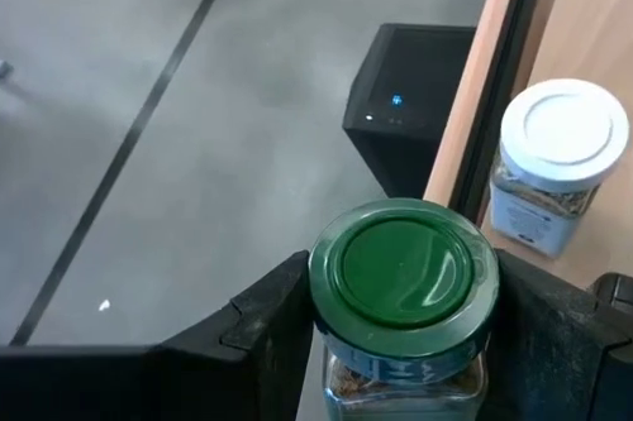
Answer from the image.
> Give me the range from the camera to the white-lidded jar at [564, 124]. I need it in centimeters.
15 centimeters
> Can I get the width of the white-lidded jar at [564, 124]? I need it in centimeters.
4 centimeters
